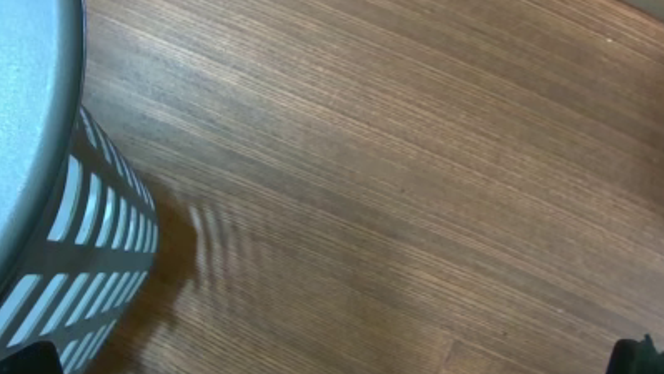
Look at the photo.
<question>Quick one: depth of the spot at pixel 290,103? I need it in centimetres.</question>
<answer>~38.1 cm</answer>
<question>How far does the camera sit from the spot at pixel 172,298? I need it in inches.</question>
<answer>~14.0 in</answer>
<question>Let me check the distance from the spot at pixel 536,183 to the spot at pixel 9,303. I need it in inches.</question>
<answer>~13.1 in</answer>
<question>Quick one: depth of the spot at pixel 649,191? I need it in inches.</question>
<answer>~15.0 in</answer>
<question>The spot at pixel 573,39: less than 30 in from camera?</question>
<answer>yep</answer>
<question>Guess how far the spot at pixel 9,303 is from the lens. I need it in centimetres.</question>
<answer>~14.3 cm</answer>
